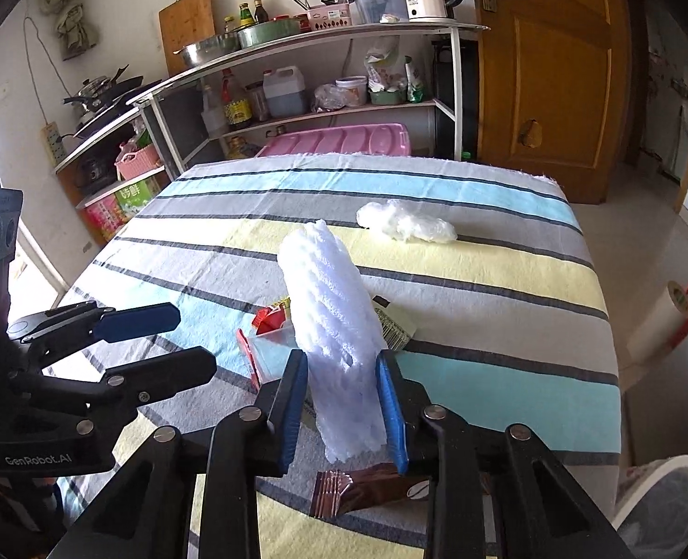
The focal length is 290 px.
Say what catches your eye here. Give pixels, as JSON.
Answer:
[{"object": "white foam net sleeve", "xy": [329, 310]}]

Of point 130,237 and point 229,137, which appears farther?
point 229,137

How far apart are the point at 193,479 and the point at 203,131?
132.7 cm

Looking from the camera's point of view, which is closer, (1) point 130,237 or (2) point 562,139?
(1) point 130,237

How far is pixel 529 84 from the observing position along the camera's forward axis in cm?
69.1

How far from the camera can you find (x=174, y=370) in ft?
0.336

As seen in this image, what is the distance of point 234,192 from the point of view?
1.104ft

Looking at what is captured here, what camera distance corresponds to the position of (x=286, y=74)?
900 millimetres

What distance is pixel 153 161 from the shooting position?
0.839 m

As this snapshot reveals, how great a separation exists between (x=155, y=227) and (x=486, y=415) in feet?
1.326

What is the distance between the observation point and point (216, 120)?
99.7 cm

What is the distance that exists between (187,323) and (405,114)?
118.9cm

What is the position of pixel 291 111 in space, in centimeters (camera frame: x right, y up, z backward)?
(-21.0, 69.1, -101.8)

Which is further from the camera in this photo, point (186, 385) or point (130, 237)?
point (130, 237)

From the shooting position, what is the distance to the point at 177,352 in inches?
4.20

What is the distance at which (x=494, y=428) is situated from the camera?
0.381 ft

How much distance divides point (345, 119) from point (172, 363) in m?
1.189

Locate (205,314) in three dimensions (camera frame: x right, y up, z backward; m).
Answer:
(-0.105, -0.026, -0.199)
